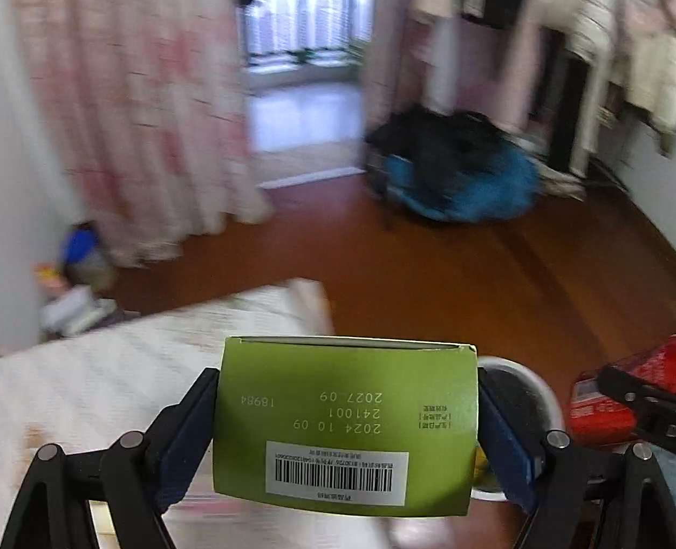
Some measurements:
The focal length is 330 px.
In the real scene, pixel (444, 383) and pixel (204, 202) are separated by 106cm, point to point.
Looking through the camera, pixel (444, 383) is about 9cm away.
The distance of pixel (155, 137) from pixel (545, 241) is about 141cm.
